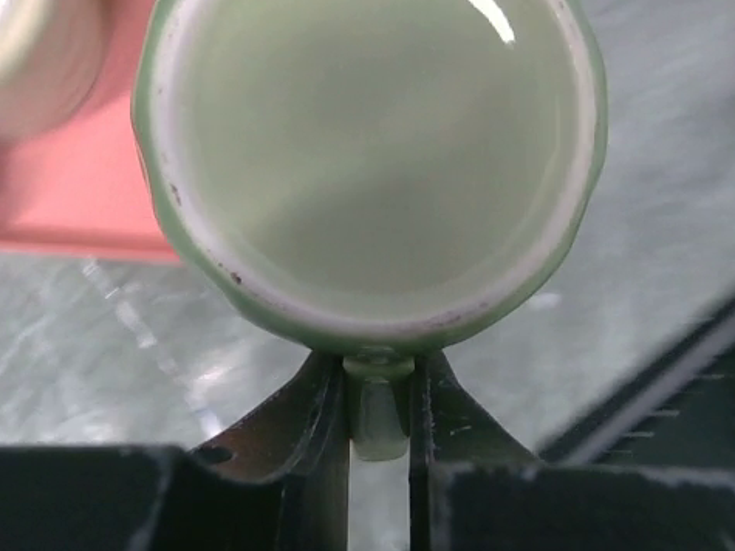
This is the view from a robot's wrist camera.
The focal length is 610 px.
In this image, the depth of the spot at x=684, y=253 is roughly 34.9cm.
The spot at x=48, y=53 sits deeper in the scene than the spot at x=434, y=273, by 7.4cm.
Of the pair the spot at x=201, y=28 and the spot at x=669, y=36, the one farther out is the spot at x=669, y=36.
In camera coordinates, the spot at x=463, y=201 has a depth of 10.5cm.
The camera is separated from the spot at x=452, y=301 by 10.6cm.
The segment joining the spot at x=452, y=301 and the spot at x=463, y=201 has a length of 1.7cm.
